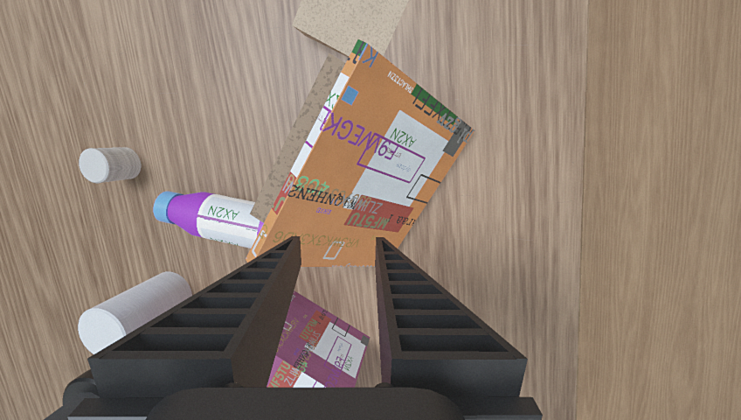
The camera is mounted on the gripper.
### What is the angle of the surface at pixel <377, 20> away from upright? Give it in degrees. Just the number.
68

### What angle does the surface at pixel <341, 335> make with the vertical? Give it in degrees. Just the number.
0

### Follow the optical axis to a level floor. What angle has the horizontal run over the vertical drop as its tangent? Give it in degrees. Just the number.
16

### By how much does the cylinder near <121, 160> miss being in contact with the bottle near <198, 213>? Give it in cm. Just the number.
4.7

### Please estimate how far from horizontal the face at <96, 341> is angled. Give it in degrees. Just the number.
0

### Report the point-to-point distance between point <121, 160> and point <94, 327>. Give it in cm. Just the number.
15.2

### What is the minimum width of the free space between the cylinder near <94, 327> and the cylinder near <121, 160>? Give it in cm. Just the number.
10.4

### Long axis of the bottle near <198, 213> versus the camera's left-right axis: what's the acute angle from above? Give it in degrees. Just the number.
9

